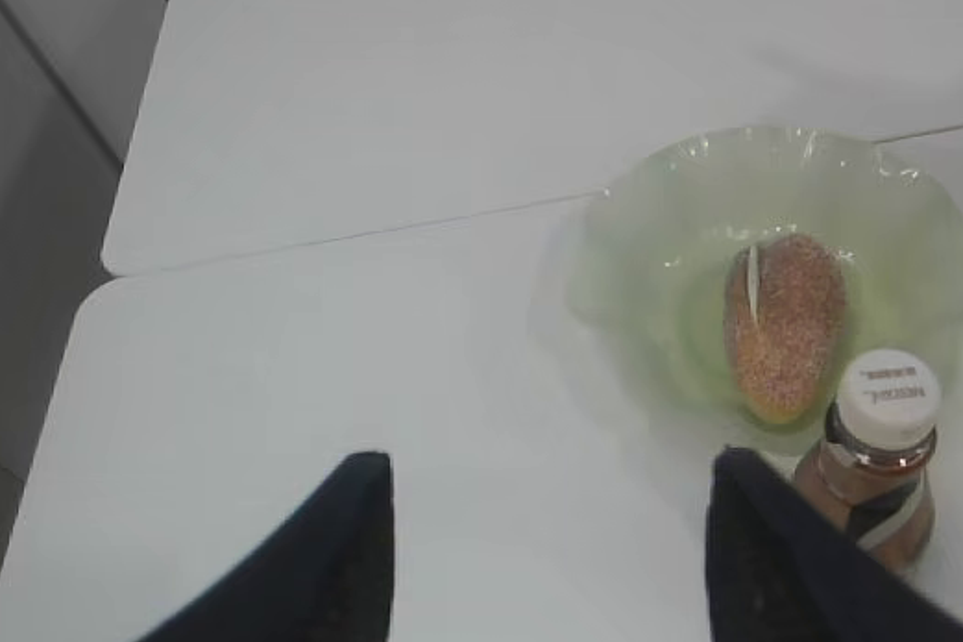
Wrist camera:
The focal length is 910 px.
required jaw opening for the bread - 2.3 inches
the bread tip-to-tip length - 3.9 inches
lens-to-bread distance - 17.9 inches
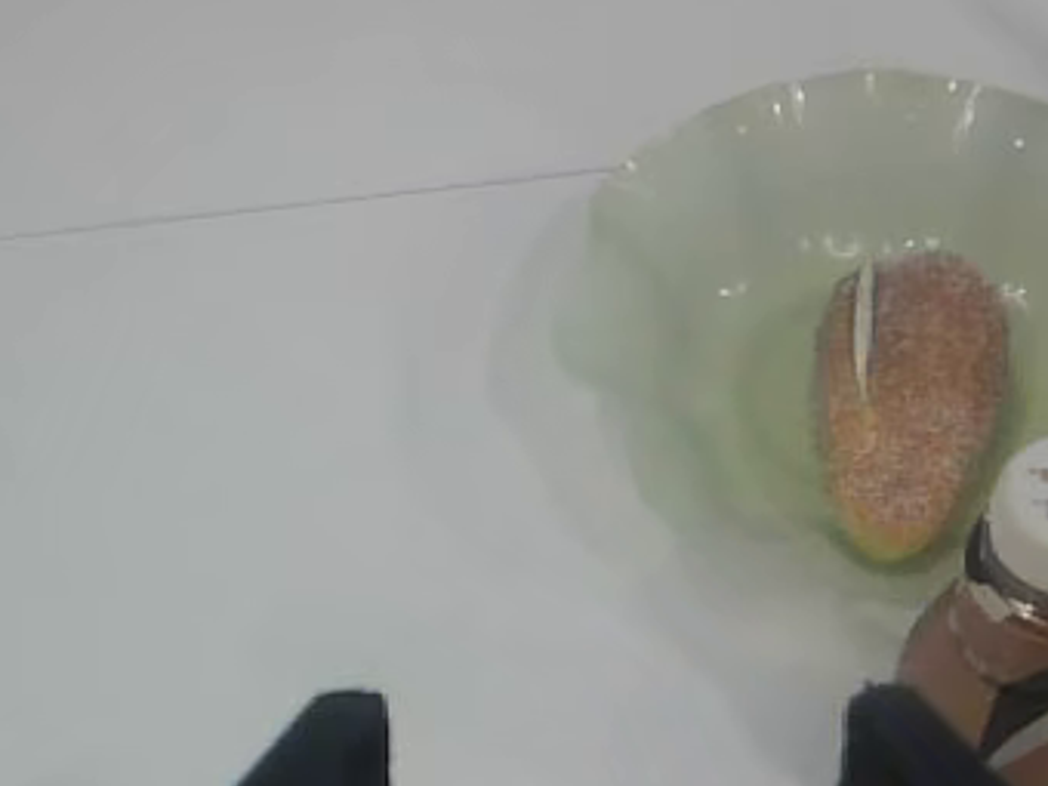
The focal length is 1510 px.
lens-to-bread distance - 18.1 inches
